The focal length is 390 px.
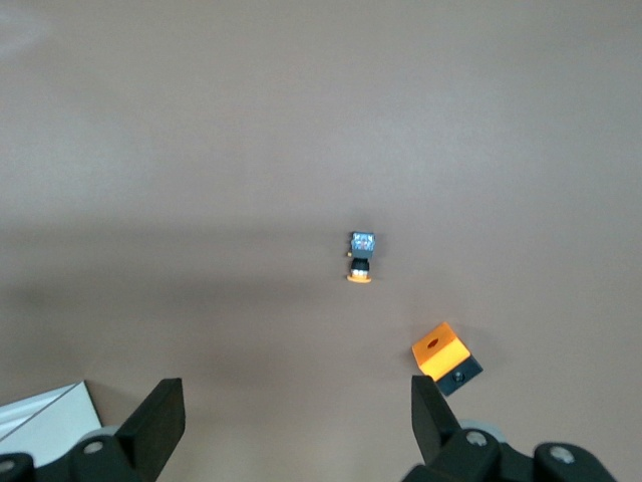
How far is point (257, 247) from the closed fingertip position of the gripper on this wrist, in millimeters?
490

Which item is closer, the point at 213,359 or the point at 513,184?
the point at 513,184

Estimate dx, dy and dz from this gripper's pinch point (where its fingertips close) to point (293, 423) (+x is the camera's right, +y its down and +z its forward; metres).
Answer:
(-0.043, 0.260, 0.521)

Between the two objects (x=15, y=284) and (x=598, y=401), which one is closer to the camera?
(x=598, y=401)

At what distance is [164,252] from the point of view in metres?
0.653

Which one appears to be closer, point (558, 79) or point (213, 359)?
point (558, 79)

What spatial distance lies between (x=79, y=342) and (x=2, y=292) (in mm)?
162

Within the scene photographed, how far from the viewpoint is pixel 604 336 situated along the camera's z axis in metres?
0.622

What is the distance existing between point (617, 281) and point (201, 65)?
0.738 metres

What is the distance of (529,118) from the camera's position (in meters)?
0.581

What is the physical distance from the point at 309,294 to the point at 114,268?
1.110ft

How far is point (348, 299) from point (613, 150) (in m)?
0.464

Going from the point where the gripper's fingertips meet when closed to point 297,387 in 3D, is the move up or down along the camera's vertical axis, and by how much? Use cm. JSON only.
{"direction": "down", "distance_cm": 19.1}

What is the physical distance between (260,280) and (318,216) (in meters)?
0.145

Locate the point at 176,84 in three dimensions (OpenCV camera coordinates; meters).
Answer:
(-0.233, -0.249, 0.610)

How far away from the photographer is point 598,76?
0.565 m

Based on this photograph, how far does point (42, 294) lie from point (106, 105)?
350 millimetres

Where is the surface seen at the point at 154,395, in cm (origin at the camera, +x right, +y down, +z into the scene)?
(-6.4, 5.8, 14.6)

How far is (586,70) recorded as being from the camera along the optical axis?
1.855ft

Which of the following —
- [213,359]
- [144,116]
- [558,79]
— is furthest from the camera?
[213,359]

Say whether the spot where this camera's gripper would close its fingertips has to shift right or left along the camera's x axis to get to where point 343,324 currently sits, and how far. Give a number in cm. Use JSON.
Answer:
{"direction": "right", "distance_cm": 4.4}

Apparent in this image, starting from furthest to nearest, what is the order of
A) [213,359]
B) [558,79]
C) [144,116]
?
[213,359]
[144,116]
[558,79]

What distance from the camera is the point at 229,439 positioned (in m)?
0.698

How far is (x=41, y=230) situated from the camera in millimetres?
662

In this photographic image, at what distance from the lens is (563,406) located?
2.116 feet

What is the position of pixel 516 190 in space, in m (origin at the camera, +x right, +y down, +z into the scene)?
(0.298, -0.081, 0.598)

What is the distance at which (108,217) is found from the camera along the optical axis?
65.1 centimetres
